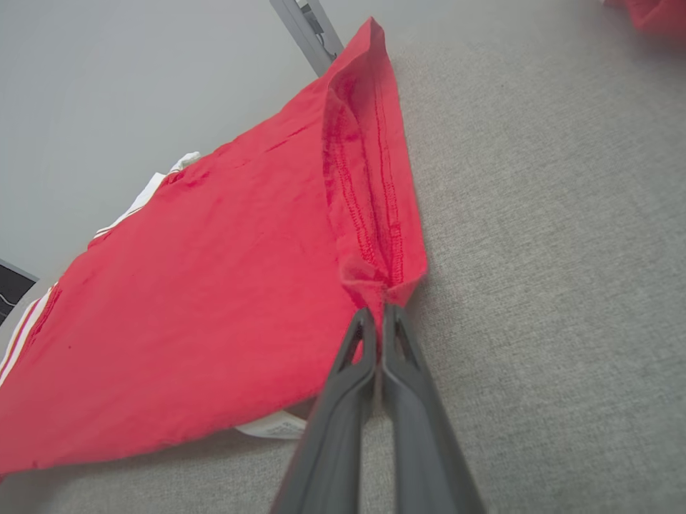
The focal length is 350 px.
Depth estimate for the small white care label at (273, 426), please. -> 15.5 cm
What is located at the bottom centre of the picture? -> It is a pair of grey gripper jaws.
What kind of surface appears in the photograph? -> A grey, fabric-like surface
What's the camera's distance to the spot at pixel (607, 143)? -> 15.8 cm
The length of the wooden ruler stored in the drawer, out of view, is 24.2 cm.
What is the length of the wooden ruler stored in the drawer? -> The wooden ruler is 24.2 cm long.
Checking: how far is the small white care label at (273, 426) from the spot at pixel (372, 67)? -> 27.9 cm
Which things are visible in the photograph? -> The photograph shows a red garment with white trim, a white label, a grey gripper and part of another red item.
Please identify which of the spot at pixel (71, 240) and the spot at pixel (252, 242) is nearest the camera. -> the spot at pixel (252, 242)
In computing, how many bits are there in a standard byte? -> Eight bits
